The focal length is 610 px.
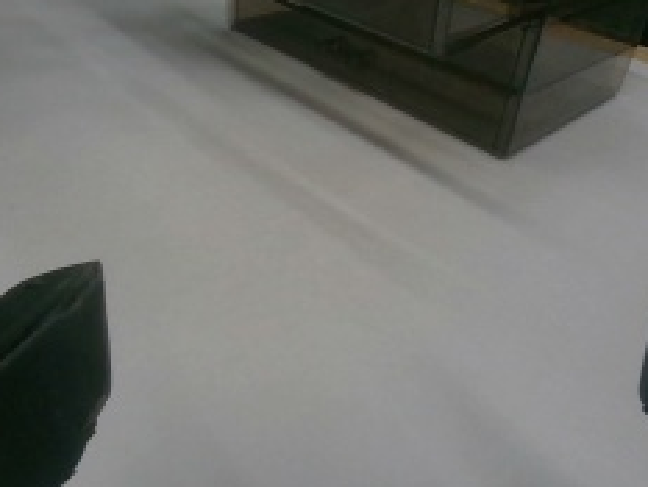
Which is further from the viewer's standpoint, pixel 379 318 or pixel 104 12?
pixel 104 12

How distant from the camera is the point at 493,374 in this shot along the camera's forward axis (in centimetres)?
20.1

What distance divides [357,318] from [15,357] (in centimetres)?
16.0

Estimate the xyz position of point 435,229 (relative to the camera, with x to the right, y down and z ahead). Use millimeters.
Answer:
(48, -6, 262)

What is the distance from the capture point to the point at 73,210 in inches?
10.07

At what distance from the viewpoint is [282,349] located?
20.4 cm

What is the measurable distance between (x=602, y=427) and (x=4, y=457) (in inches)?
6.98

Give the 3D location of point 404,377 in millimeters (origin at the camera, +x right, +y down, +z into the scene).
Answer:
(27, 44, 198)

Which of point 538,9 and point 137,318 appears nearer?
point 137,318

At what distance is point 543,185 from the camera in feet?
0.969

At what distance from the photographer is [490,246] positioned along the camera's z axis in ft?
0.836

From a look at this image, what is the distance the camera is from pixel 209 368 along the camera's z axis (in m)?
0.196

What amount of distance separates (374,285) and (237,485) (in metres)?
0.095

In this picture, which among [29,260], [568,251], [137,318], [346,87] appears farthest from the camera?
[346,87]

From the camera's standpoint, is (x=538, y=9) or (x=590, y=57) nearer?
(x=538, y=9)

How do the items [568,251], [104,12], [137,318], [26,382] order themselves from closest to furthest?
1. [26,382]
2. [137,318]
3. [568,251]
4. [104,12]

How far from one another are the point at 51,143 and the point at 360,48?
17.7 centimetres

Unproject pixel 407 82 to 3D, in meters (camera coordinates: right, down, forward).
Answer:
(0.046, -0.088, 0.335)

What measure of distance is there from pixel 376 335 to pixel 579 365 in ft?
0.230

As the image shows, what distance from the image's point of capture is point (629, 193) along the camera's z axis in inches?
11.59

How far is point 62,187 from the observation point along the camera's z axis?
0.268 meters

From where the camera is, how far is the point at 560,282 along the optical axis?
0.787 ft

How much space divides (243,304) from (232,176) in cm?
8.5
